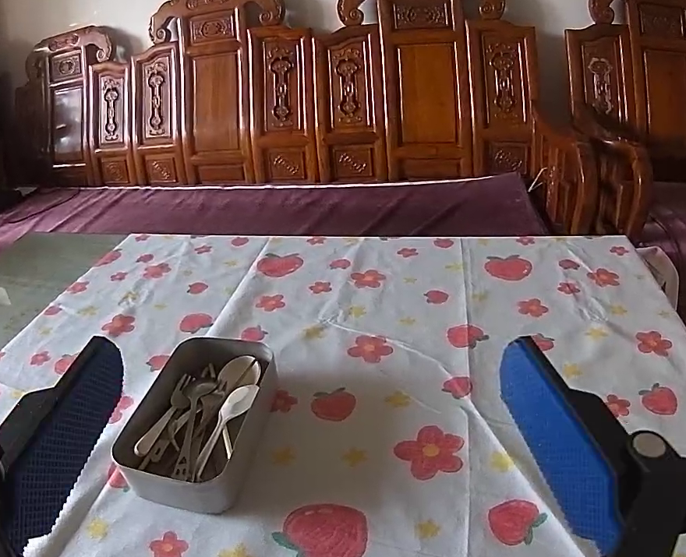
From the viewpoint of this photo, point (141, 374) is 591 millimeters away.
Between point (444, 523) and point (44, 305), the distance is 740 millimeters.
The range from the camera to point (19, 252) is 951 millimeters.
Point (651, 192) appears at a camera distance of 810 millimeters.
Point (180, 185) is at a depth of 1606 millimeters.
As for point (85, 247) and point (444, 523), the farther away is point (85, 247).
